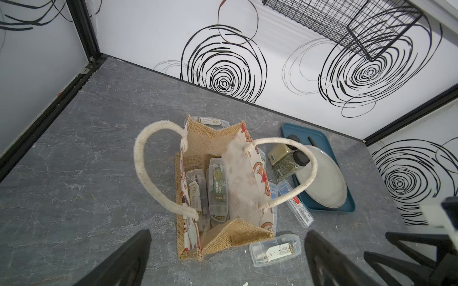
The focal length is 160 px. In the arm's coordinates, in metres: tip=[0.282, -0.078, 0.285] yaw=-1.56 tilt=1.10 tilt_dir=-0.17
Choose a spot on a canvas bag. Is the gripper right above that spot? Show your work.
Canvas bag: pixel (228, 143)
Where the gripper would land: (178, 254)
Error right in the picture: about 0.074 m
Error up in the picture: about 0.209 m
Picture right, in the arm's axes = (cos(yaw), sin(yaw)) = (cos(-1.56), sin(-1.56)) = (0.011, -1.000)
Picture up, in the arm's axes = (-sin(yaw), cos(yaw)) = (1.000, 0.011)
Move = error right * picture right + error up * picture up = 0.074 * (0.011, -1.000) + 0.209 * (1.000, 0.011) = (0.210, -0.072) m
New position = tip + move = (0.282, -0.078) + (0.210, -0.072) = (0.492, -0.150) m
Length of the move = sqrt(0.210^2 + (-0.072)^2) = 0.222 m
Lined up (within 0.02 m)? 0.222 >= 0.02, so no
